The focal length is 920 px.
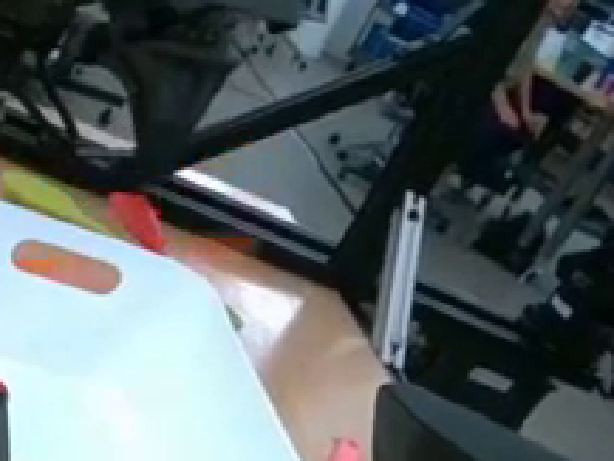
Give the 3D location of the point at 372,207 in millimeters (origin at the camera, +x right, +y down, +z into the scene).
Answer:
(52, -19, 825)

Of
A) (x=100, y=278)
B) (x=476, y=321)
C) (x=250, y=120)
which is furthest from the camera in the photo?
(x=476, y=321)

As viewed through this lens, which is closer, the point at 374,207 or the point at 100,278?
the point at 100,278

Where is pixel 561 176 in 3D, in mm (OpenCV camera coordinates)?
(1341, -288, 5432)

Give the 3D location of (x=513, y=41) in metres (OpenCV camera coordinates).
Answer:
(0.157, -0.149, 0.781)

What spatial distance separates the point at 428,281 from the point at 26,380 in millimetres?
546

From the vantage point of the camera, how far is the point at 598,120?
17.238ft

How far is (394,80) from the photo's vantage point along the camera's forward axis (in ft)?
2.550

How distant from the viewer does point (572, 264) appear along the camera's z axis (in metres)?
0.956

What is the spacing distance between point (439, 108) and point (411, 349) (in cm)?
22.5

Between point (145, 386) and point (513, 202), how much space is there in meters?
5.334

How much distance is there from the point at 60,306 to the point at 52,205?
0.692 ft

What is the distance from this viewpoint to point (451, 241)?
5433 millimetres

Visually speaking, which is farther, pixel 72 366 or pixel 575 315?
pixel 575 315

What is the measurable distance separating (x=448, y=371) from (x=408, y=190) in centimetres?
19.4

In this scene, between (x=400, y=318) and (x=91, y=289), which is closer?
(x=91, y=289)

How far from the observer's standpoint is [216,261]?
29.60 inches

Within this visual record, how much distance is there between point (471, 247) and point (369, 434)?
4.968 metres

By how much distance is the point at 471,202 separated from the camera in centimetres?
588.0

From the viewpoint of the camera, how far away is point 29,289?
0.444m

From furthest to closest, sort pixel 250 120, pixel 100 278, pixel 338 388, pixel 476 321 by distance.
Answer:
1. pixel 476 321
2. pixel 250 120
3. pixel 338 388
4. pixel 100 278

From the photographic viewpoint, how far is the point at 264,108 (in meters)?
0.759

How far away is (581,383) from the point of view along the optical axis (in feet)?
3.130
